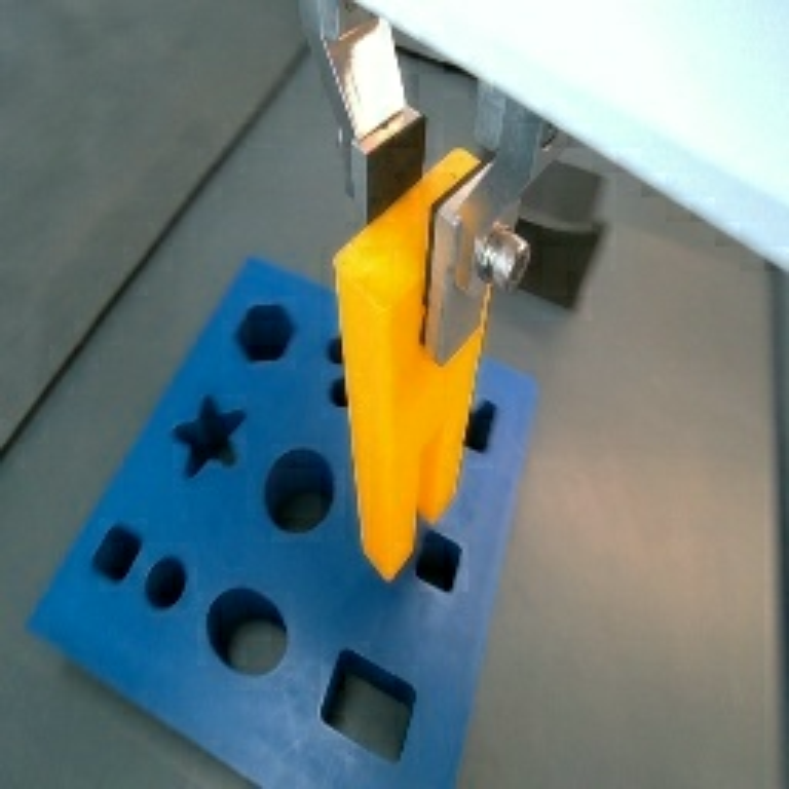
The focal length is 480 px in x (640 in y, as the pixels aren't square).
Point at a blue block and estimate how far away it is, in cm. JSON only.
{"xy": [201, 543], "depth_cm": 27.6}
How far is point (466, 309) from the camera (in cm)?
13.6
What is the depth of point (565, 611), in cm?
31.5
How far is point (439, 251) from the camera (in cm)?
11.9
